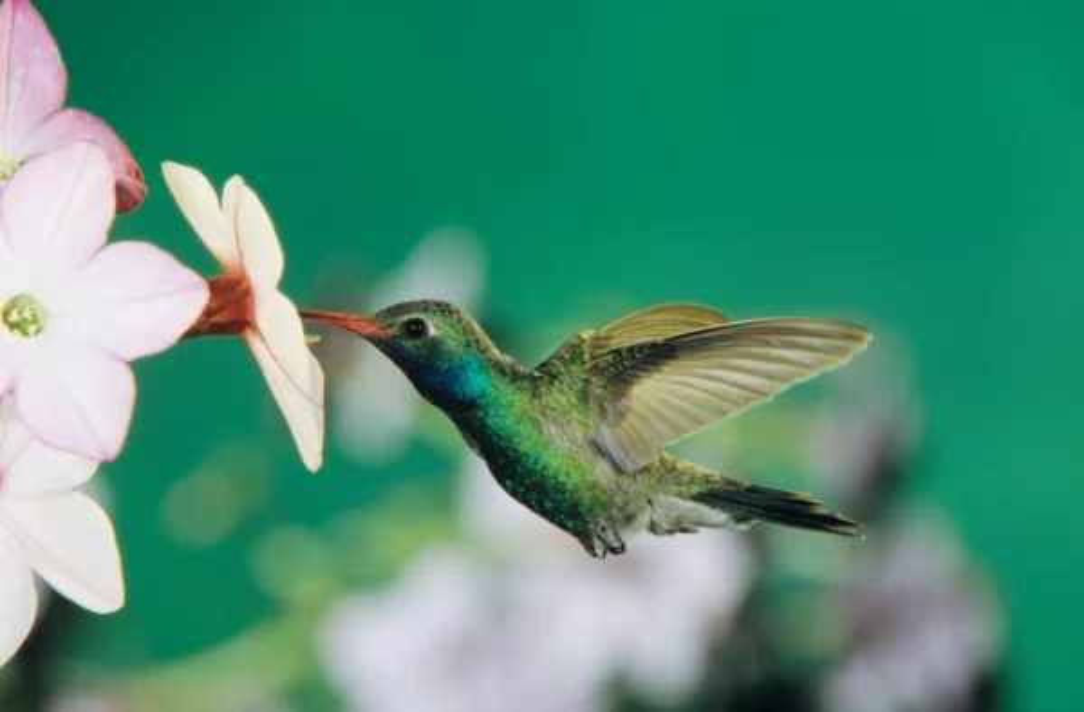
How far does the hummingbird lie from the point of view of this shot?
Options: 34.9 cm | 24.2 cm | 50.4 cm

34.9 cm

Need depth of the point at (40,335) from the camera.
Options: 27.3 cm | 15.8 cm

27.3 cm

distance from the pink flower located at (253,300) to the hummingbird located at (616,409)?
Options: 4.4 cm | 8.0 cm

8.0 cm

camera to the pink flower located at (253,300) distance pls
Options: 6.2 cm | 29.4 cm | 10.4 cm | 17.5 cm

29.4 cm

